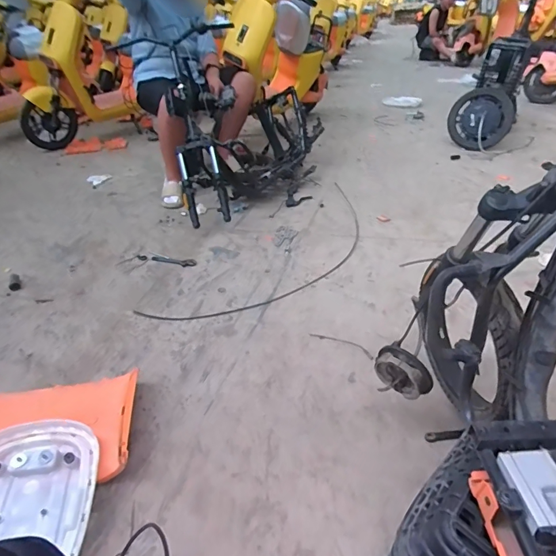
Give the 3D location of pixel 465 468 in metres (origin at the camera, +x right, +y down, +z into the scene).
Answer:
(0.295, 0.300, 0.631)

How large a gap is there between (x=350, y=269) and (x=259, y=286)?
352mm

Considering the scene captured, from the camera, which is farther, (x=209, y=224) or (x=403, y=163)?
(x=403, y=163)

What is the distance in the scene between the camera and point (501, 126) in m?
2.487

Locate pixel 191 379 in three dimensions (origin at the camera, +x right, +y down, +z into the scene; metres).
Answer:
(-0.227, 0.267, 1.063)

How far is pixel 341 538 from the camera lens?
746 millimetres

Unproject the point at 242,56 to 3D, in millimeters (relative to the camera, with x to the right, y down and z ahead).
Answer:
(-214, -1314, 2387)

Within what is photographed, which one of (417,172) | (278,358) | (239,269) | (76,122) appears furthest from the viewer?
(76,122)

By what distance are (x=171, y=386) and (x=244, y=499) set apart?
0.356 m

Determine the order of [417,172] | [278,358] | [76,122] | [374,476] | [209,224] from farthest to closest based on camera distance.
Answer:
[76,122] > [417,172] > [209,224] > [278,358] > [374,476]

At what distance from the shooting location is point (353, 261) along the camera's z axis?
4.999 ft

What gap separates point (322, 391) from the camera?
1.041 meters

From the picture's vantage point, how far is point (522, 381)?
602mm

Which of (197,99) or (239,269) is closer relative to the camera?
(239,269)

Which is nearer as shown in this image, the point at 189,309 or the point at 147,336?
the point at 147,336

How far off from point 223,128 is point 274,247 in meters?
0.837

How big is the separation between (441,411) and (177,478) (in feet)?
2.025

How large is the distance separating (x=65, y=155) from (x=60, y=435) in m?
1.805

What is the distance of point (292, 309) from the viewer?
4.241 feet

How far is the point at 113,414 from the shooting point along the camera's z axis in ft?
2.954

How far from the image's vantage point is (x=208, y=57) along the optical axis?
201.4 cm

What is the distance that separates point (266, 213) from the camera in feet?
6.096

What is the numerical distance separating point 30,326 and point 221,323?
1.790 ft
